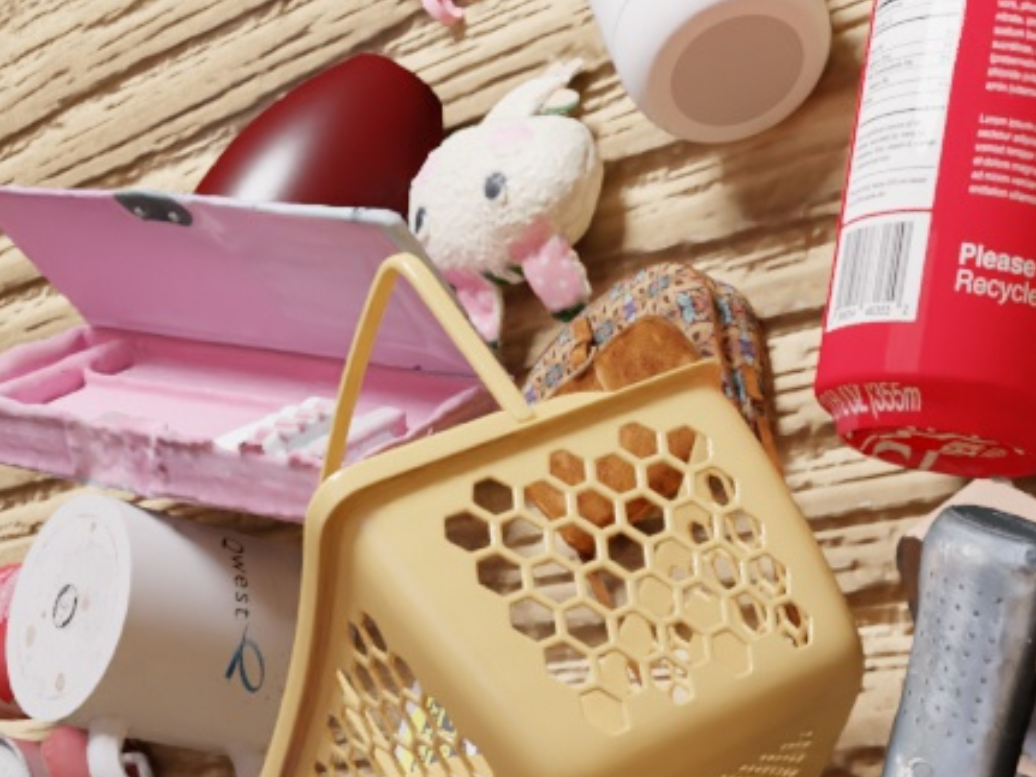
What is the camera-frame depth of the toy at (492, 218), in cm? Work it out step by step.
Edges: (574, 58), (489, 343)
Actual size parallel to the image plane ≈ 10.5 cm
Apparent size = √((574 - 489)² + (343 - 58)²) = 297 px
Focal length ≈ 2210 px
Depth = focal length · actual size / apparent size = 2210 · 10.5 / 297 = 78.1 cm
